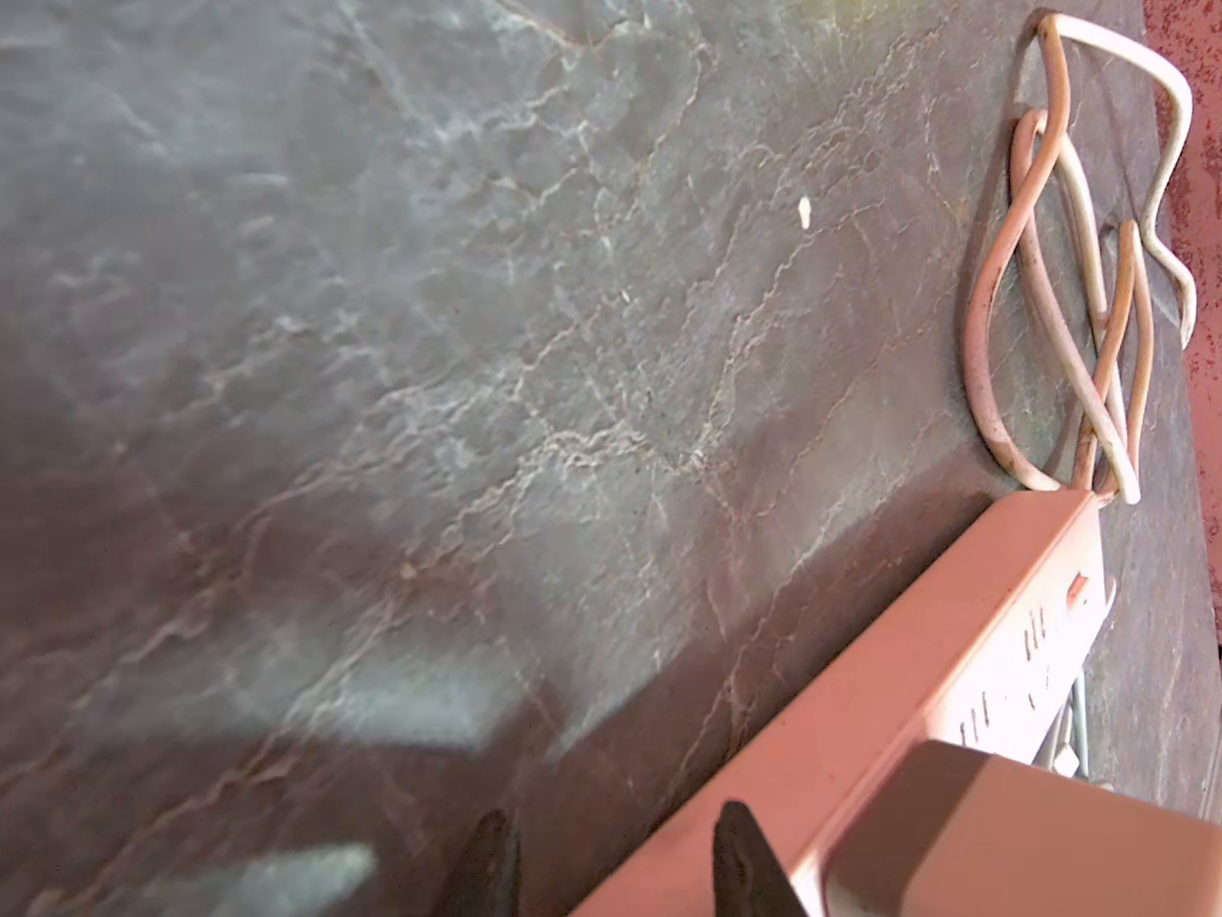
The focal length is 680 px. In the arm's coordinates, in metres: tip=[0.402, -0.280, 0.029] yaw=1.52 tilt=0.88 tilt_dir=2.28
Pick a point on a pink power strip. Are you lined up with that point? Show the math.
Pink power strip: pixel (960, 670)
Going straight down, the gripper lands at: (553, 806)
Error right in the picture ≈ 0.086 m
Error up in the picture ≈ 0.012 m
Picture right, in the arm's axes = (cos(yaw), sin(yaw)) = (cos(1.52), sin(1.52)) = (0.051, 0.999)
Picture up, in the arm's axes = (-sin(yaw), cos(yaw)) = (-0.999, 0.051)
Move = error right × picture right + error up × picture up = 0.086 × (0.051, 0.999) + 0.012 × (-0.999, 0.051) = (-0.008, 0.087) m
New position = tip + move = (0.402, -0.280) + (-0.008, 0.087) = (0.394, -0.193) m
Distance to move = √((-0.008)² + 0.087²) = 0.087 m
Lined up (within 0.02 m)? 0.087 ≥ 0.02, so no
